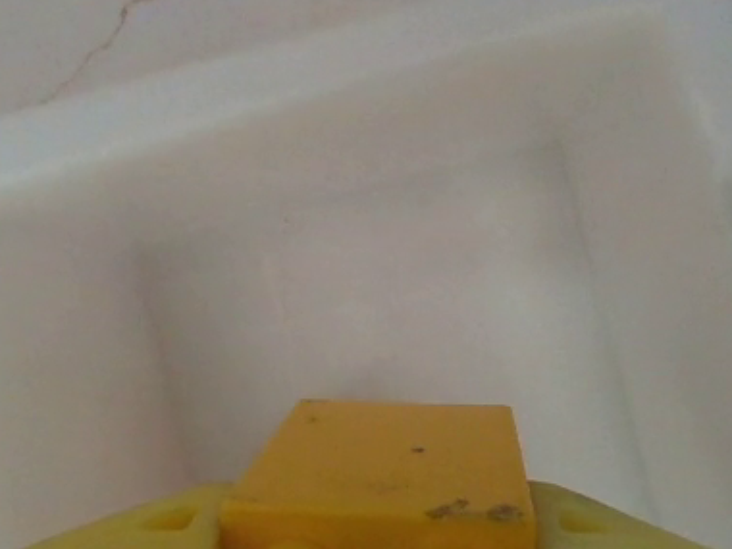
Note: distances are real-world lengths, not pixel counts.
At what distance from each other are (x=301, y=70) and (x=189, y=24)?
0.095 m

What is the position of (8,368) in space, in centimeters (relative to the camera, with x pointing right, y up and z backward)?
(-5.2, -1.4, -11.1)

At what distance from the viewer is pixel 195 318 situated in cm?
17.3

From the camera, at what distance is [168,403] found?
17.1 centimetres

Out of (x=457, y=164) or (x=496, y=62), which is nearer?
(x=496, y=62)

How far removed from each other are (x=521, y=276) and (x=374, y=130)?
0.065 meters

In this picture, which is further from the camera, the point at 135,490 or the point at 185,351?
the point at 185,351

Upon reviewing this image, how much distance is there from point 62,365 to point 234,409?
52mm

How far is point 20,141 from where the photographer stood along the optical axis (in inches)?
3.92

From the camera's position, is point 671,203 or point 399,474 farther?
point 671,203

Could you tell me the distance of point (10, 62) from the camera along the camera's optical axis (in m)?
0.184

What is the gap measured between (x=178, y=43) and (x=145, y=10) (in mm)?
12

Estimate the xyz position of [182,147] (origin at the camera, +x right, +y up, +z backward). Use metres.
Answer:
(-0.024, 0.017, -0.100)

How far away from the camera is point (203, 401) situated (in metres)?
0.172

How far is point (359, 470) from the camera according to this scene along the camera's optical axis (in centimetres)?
8.6

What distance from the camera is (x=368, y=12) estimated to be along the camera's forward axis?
174 mm

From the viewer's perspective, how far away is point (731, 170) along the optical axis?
0.091 metres

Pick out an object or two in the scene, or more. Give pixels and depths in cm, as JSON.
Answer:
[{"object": "orange brick", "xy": [372, 465], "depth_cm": 8.7}]
